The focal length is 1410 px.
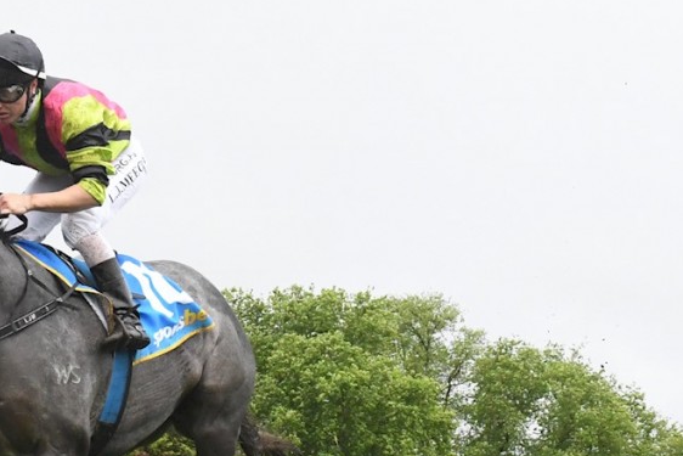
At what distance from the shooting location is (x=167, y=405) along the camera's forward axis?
693 centimetres

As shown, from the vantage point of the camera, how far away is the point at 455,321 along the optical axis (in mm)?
61009

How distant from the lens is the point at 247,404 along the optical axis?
775 cm

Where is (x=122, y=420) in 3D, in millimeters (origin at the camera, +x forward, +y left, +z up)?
(6593, 1036, -906)

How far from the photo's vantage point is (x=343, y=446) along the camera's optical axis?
46.2m

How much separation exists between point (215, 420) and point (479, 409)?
49.8 m

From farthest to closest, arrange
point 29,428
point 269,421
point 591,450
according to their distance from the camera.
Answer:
point 591,450 > point 269,421 > point 29,428

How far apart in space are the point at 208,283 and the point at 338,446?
127ft

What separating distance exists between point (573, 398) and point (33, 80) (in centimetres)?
5095

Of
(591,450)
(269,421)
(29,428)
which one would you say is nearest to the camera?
(29,428)

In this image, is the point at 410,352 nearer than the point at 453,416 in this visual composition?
No

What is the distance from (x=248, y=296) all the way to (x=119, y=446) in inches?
1810

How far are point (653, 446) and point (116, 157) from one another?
52273mm

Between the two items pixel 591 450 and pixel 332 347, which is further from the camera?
pixel 591 450

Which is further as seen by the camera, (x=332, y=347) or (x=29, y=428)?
(x=332, y=347)

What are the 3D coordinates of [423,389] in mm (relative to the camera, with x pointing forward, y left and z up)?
(47552, -2787, -5489)

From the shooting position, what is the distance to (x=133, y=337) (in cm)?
642

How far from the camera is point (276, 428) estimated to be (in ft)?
146

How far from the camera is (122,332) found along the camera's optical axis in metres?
6.38

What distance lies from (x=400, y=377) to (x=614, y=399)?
13263 millimetres

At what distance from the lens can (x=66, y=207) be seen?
20.8ft

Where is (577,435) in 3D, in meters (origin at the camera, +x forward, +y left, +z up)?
(55.07, -9.31, -8.18)

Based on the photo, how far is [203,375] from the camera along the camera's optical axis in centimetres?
730
